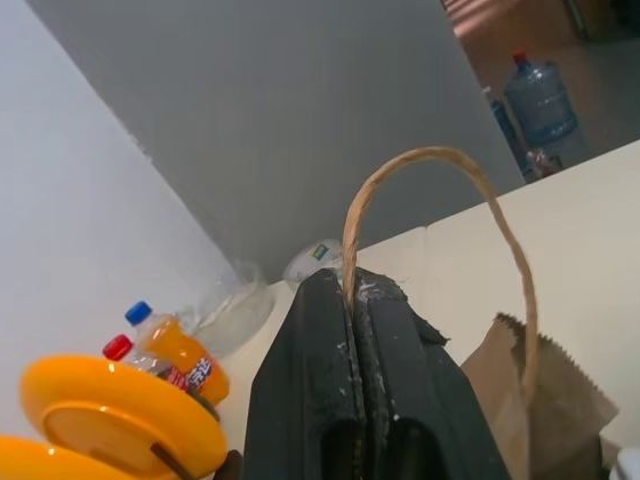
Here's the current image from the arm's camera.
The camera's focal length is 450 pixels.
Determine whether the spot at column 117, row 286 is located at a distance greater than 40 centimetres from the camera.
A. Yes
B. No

A. Yes

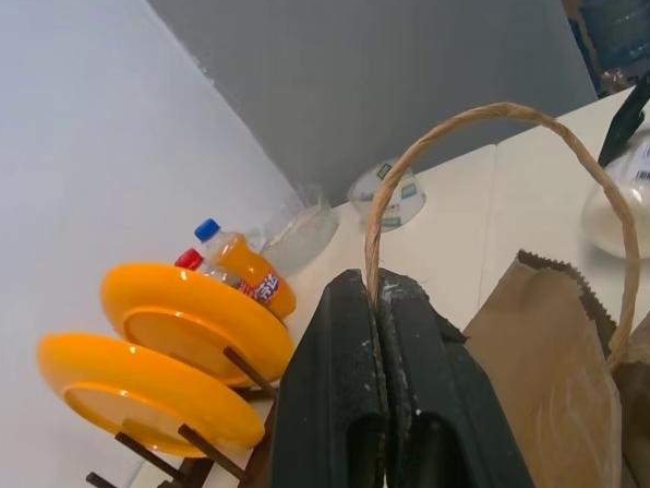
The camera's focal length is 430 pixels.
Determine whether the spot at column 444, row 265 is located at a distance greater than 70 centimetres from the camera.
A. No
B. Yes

A. No

